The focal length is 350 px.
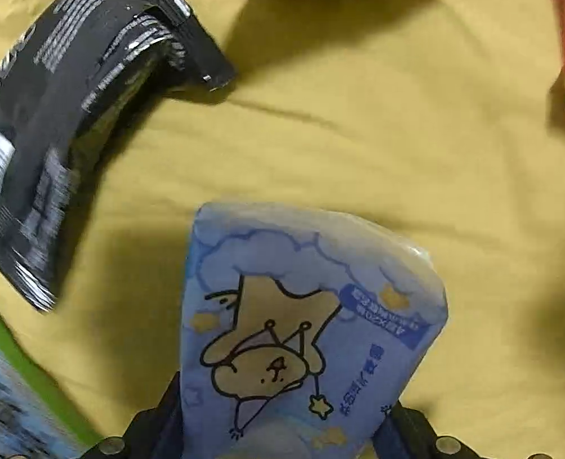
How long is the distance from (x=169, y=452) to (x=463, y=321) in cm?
11.5

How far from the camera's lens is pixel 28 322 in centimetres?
12.3

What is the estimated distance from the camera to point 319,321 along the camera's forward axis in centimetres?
7.2

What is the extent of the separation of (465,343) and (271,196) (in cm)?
9.7

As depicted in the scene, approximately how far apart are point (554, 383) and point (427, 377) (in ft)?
0.265

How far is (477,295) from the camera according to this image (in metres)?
0.115

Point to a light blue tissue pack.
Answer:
(303, 344)

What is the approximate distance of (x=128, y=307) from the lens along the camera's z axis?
0.407 feet

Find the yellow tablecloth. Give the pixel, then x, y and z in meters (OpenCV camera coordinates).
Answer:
(444, 174), at (0.057, -0.021, 0.110)

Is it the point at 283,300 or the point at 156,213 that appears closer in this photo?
the point at 283,300

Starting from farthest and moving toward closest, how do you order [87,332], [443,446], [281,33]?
[87,332] > [281,33] > [443,446]

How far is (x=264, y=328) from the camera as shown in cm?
7.2

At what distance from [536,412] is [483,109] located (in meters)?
0.152

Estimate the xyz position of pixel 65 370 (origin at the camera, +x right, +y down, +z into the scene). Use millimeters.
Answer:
(-106, 63, 127)

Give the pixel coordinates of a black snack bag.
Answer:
(67, 129)

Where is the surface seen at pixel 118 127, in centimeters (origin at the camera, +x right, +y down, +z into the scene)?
(-6.1, -4.0, 11.3)

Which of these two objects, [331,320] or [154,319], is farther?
[154,319]

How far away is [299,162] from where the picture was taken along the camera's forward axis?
0.113m

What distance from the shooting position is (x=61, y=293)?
124 millimetres

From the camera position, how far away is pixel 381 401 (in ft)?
0.249
